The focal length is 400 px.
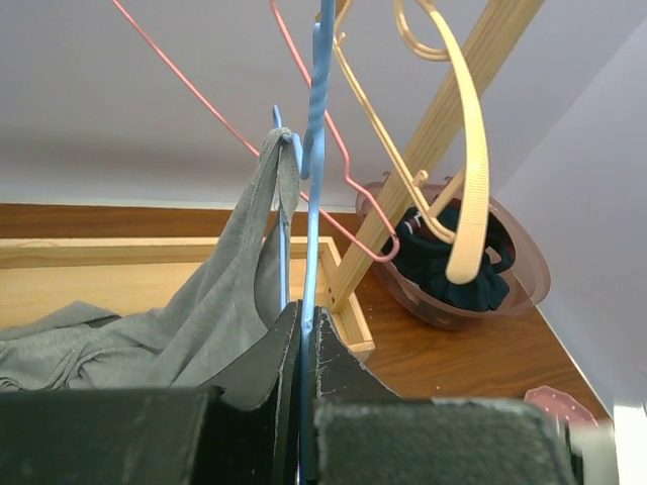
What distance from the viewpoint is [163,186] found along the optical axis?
2.442 feet

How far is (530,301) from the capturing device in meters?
0.749

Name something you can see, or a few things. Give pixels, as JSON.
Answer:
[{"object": "blue hanger", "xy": [315, 152]}]

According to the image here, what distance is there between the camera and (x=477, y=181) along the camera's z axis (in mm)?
272

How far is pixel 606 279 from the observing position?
83.8 centimetres

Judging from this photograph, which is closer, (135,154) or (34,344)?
(34,344)

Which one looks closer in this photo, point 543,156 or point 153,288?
point 153,288

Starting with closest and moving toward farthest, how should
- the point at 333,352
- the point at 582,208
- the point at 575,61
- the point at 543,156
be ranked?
the point at 333,352 < the point at 575,61 < the point at 582,208 < the point at 543,156

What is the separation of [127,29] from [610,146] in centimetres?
92.5

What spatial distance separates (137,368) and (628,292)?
0.905 m

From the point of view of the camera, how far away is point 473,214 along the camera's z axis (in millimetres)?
273

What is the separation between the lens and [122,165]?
0.686 m

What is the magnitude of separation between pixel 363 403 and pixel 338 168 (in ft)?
2.722

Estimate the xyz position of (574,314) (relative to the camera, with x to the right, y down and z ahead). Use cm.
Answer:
(56.5, 15.9, 90.0)

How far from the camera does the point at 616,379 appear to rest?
0.821 meters

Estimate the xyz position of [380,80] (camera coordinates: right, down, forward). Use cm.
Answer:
(9.1, -29.8, 70.7)

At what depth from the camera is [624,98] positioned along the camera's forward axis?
80.3 cm

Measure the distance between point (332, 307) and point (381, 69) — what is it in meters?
0.429
